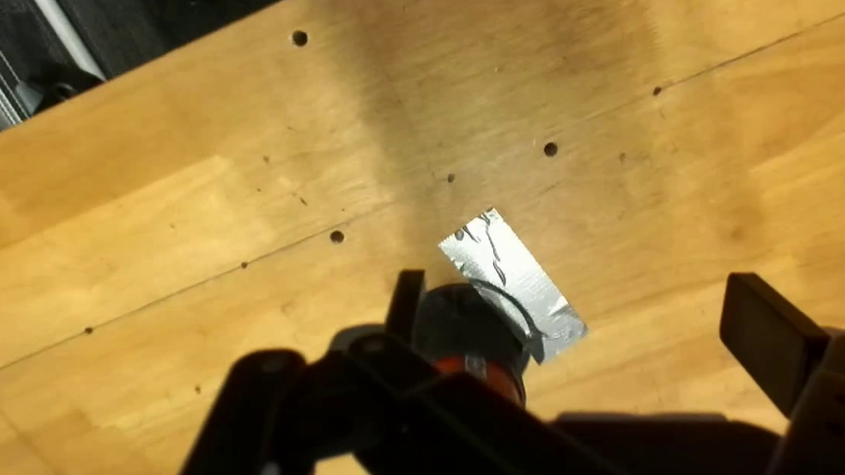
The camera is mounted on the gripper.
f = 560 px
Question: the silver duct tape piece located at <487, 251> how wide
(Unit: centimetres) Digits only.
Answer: 4.4

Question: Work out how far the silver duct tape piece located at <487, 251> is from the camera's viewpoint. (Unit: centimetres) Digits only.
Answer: 39.5

